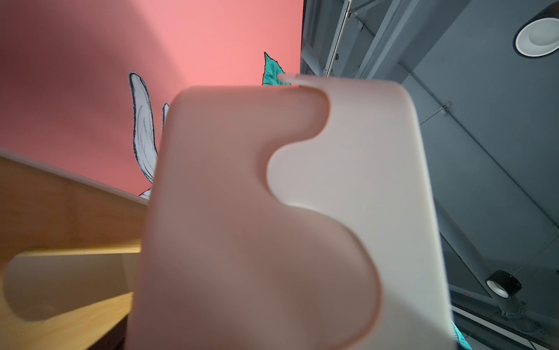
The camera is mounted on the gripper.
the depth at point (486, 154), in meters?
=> 1.96 m
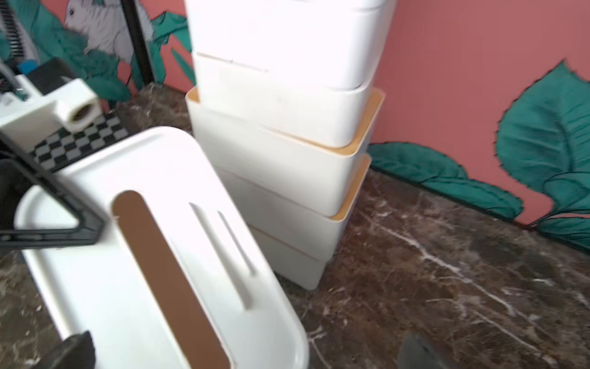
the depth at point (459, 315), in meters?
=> 0.53 m
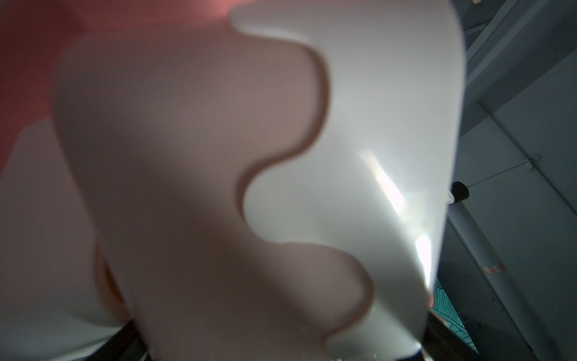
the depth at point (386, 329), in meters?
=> 0.06 m
